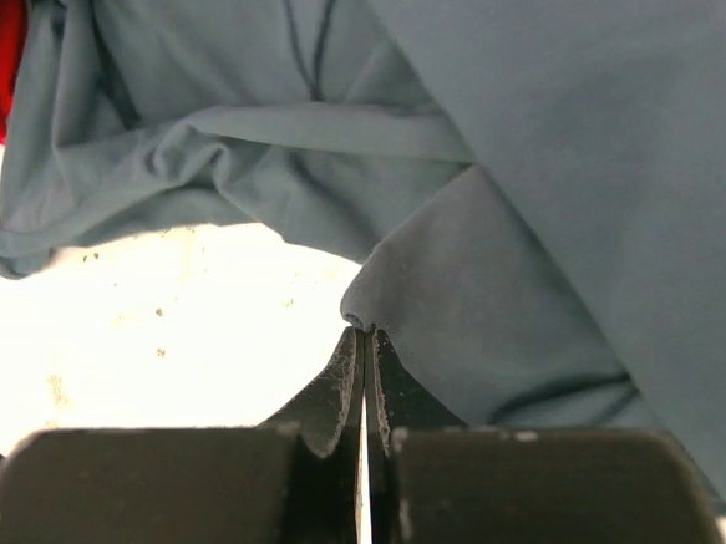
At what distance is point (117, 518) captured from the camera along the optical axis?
0.03m

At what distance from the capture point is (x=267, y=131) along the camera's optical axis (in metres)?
0.25

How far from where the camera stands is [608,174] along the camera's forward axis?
18.2cm

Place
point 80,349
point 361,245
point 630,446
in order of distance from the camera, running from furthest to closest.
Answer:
point 80,349
point 361,245
point 630,446

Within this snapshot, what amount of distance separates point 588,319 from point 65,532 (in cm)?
20.4

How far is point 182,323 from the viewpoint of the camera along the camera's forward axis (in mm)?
301

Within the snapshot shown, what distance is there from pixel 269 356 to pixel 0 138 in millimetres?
251

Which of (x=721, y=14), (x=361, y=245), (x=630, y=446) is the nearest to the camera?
(x=630, y=446)

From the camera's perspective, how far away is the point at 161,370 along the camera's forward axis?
31.0 centimetres

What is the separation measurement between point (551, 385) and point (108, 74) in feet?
1.06

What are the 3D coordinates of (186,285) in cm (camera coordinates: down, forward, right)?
(0.8, 30.0, -10.8)

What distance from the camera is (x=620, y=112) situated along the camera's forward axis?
0.584 ft

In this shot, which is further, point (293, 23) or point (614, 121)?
point (293, 23)

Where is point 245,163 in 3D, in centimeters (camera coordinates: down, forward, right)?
(-5.8, 26.2, -6.3)

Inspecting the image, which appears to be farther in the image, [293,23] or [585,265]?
[293,23]

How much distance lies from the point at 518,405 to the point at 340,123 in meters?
0.15

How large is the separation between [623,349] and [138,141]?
0.29 meters

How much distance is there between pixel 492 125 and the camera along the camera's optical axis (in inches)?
7.74

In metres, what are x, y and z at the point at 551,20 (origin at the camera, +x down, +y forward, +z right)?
(-0.097, 0.184, 0.072)

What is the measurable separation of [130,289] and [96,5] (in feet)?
0.60

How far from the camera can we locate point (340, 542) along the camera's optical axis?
0.208 ft

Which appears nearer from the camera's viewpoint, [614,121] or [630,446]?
[630,446]

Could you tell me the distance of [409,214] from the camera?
23.0 cm
